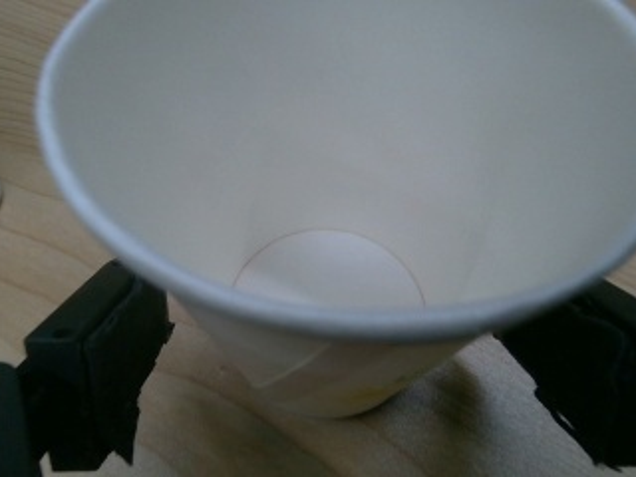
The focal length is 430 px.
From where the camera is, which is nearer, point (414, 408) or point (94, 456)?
point (94, 456)

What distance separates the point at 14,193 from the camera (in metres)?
0.140

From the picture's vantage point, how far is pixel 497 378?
11.0cm

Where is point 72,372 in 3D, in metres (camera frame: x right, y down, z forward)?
(-0.033, 0.018, 0.055)

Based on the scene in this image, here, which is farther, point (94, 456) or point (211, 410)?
point (211, 410)

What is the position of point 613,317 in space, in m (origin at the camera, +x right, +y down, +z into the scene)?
(0.043, 0.012, 0.065)

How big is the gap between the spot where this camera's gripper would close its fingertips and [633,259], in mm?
92

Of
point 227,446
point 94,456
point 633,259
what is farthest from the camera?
point 633,259

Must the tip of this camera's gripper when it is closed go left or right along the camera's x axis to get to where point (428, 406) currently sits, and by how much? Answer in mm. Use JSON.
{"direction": "right", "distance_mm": 24}

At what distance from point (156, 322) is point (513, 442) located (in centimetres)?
8.4

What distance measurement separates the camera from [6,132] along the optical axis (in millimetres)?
157

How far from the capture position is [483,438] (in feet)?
0.334

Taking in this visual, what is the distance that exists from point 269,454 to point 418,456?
0.034m

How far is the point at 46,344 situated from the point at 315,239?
65 mm

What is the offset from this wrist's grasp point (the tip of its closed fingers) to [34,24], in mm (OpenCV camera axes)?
(-139, -109, 86)

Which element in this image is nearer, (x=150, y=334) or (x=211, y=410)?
(x=150, y=334)

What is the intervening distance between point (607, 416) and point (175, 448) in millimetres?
85

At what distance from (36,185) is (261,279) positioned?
96mm

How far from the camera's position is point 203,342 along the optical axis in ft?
0.367

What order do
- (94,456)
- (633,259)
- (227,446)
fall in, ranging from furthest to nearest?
(633,259) > (227,446) > (94,456)

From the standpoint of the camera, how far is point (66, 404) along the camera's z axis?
0.057 m

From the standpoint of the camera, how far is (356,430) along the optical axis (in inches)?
4.00

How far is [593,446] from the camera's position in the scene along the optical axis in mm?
68

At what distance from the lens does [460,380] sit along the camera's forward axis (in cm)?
10.9

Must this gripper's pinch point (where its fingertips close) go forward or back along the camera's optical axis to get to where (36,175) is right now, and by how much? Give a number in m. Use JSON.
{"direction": "forward", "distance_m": 0.032}

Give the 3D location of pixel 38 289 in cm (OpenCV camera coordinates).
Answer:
(-8.1, 1.5, 12.0)
